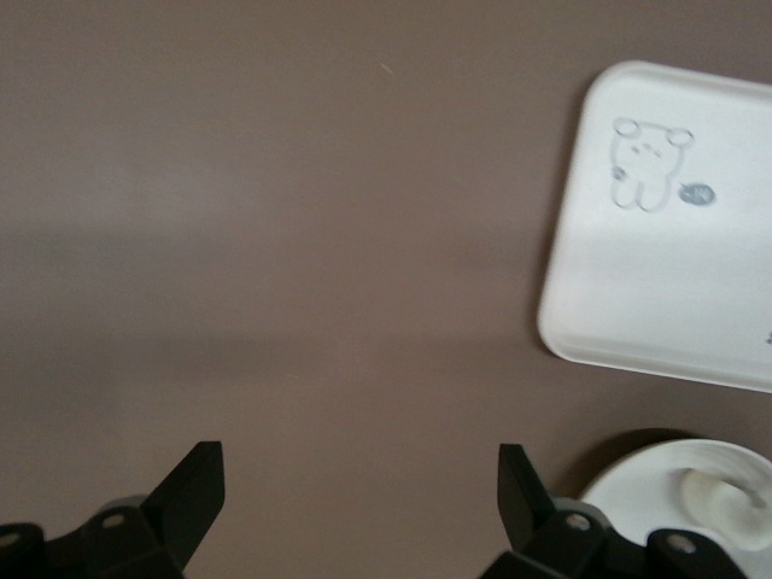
Relative to my fingertips, how far to the side is the tray at pixel <658, 286>?
A. 21.7 cm left
B. 21.7 cm right
Answer: B
What's the forward offset of the tray at pixel <658, 286> from the fingertips along the tool axis?
A. 95.3 cm
B. 207.9 cm
C. 43.7 cm
D. 20.0 cm
Answer: D
